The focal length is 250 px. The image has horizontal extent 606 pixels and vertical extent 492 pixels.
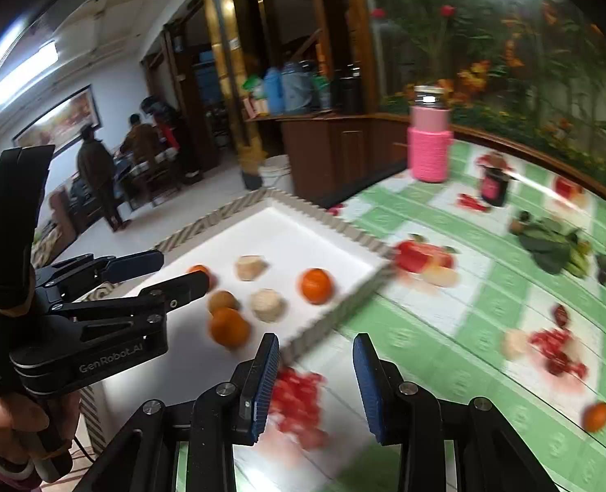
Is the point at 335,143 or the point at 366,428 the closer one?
the point at 366,428

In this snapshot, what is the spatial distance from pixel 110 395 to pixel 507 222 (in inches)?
22.81

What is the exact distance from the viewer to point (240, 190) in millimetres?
2485

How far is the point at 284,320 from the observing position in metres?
0.22

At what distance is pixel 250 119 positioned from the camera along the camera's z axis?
1.76 meters

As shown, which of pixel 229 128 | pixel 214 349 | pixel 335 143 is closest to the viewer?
pixel 214 349

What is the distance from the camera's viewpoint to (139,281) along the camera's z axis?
0.934 ft

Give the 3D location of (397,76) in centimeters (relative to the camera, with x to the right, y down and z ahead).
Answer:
(49.8, -95.1, 108.9)

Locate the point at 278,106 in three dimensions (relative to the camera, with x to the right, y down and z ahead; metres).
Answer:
(-0.168, -0.956, 1.524)

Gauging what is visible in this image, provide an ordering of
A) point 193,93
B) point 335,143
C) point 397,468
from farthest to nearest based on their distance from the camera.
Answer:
point 193,93 > point 335,143 > point 397,468

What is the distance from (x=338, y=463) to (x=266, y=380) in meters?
0.11

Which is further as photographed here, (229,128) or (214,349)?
(229,128)

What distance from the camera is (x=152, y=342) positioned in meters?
0.10

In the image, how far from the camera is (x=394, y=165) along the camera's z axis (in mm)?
498

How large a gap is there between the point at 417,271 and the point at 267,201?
0.773 ft

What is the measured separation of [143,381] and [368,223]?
33.5cm

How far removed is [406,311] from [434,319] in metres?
0.03

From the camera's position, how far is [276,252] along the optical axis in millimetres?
300

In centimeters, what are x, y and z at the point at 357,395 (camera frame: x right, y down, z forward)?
(4.1, 11.2, 16.3)

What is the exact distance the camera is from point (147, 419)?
2.08 inches

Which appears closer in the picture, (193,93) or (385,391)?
(385,391)

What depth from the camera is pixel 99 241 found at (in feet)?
7.98

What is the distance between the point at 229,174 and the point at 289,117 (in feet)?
5.80
